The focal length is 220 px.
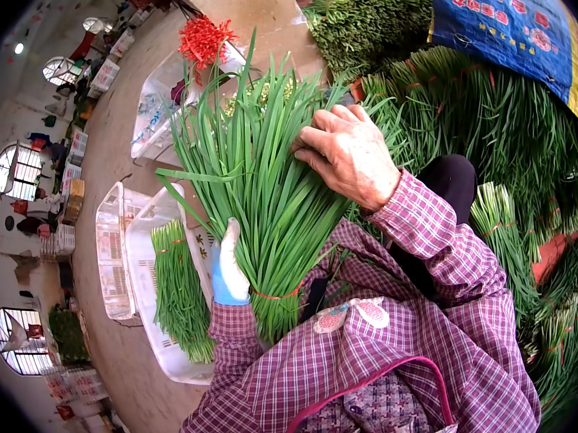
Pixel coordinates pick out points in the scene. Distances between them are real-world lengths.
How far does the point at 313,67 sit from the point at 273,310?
2.873 feet

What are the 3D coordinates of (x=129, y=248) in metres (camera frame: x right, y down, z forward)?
(-0.709, 0.144, 0.787)

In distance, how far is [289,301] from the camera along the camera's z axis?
1.206 ft

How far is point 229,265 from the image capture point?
0.310 metres

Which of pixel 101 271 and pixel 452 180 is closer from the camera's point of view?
pixel 452 180

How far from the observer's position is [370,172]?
20.2 centimetres

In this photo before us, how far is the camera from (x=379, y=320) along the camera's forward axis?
0.254 m

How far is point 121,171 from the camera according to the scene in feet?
5.078

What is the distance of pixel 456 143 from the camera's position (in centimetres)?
50.7

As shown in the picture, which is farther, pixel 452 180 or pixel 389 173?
pixel 452 180

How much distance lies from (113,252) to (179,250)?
2.327 feet

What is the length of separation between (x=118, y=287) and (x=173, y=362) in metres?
0.655

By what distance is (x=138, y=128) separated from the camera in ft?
2.937

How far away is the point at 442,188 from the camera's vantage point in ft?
1.058

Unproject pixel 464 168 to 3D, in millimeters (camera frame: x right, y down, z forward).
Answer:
(319, -85, 302)

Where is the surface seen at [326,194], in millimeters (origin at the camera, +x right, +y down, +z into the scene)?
(50, -30, 296)

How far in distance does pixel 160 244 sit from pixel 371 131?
0.939 metres

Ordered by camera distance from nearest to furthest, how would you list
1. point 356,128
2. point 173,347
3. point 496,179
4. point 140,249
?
point 356,128, point 496,179, point 173,347, point 140,249

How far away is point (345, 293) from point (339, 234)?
0.150 meters

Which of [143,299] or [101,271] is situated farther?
[101,271]

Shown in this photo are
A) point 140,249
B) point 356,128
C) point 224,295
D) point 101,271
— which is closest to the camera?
point 356,128

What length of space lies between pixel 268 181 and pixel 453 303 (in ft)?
1.014

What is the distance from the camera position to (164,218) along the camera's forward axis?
2.762ft
